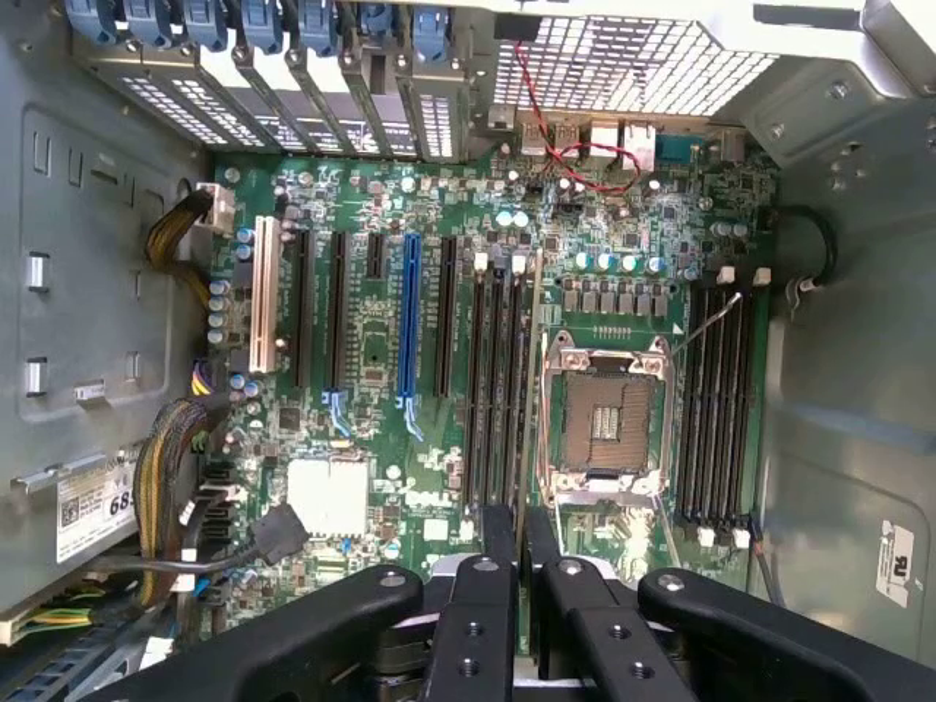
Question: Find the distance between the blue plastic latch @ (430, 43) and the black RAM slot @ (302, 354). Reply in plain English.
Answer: 17.9 centimeters or so.

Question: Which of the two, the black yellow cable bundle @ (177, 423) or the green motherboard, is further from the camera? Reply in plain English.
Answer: Looks like the green motherboard.

